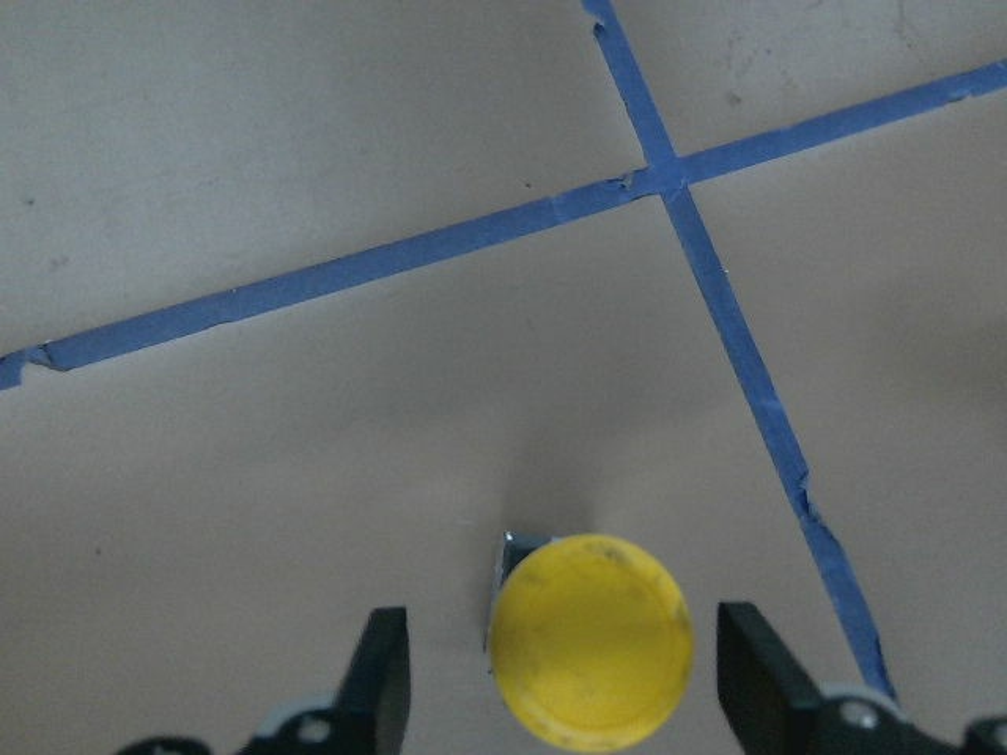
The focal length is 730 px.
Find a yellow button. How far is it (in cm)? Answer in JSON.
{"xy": [589, 629], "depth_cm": 13.2}
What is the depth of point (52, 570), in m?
0.197
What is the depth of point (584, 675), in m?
0.130
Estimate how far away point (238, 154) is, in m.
0.227
